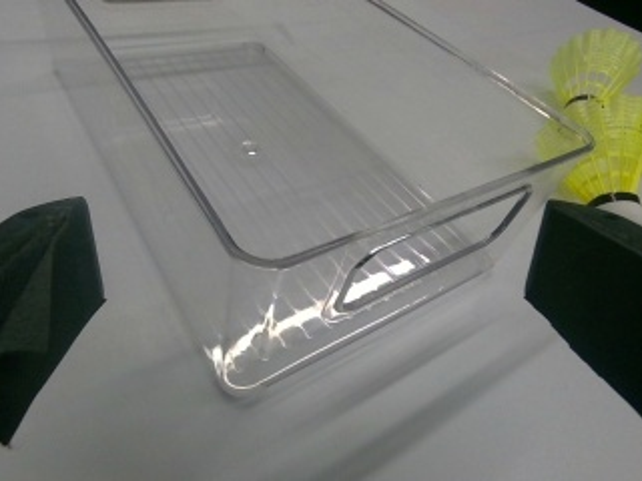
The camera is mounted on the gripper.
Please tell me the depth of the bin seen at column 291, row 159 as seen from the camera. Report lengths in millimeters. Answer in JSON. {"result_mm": 254}
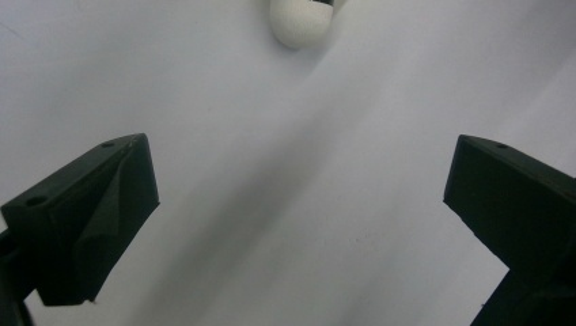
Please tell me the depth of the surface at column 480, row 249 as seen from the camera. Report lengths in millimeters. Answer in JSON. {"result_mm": 180}
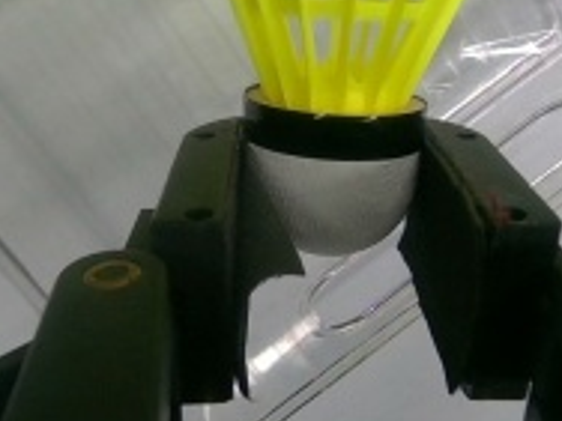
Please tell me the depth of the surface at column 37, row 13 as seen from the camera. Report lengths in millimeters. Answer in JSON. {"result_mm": 172}
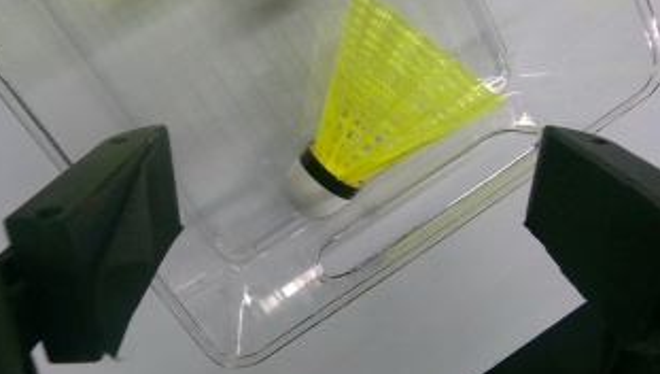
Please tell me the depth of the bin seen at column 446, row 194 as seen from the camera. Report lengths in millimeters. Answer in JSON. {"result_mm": 214}
